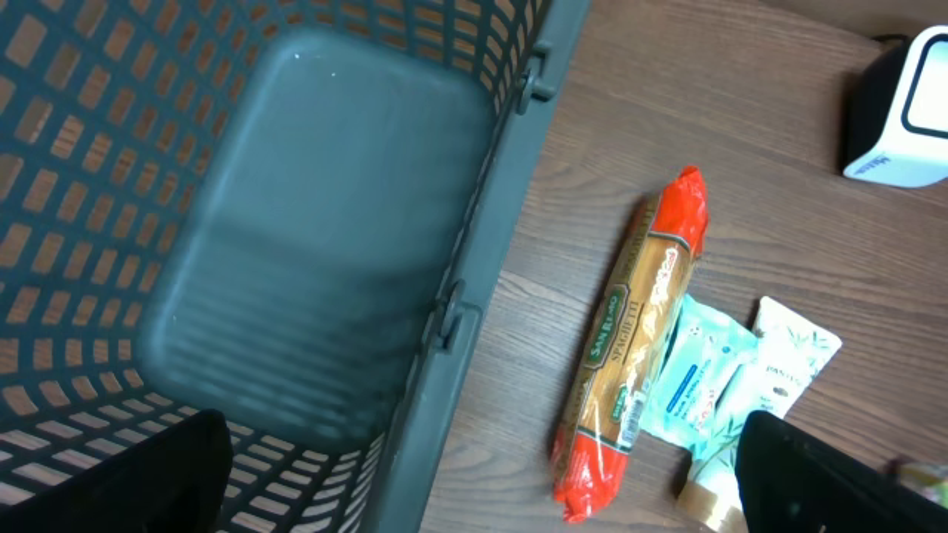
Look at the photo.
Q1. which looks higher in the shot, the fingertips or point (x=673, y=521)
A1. The fingertips are higher in the shot.

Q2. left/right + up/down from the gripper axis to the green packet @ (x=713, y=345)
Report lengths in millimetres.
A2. It's 209 millimetres to the right and 176 millimetres down.

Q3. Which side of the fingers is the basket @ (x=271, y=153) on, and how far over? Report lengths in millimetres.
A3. Maybe 190 millimetres to the left.

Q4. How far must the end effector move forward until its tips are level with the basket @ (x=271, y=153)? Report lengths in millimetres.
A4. The basket @ (x=271, y=153): 373 millimetres.

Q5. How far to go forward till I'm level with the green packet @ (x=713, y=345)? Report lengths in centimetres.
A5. Roughly 28.0 centimetres ahead of the tips.

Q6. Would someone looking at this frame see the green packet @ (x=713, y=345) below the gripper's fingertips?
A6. No.

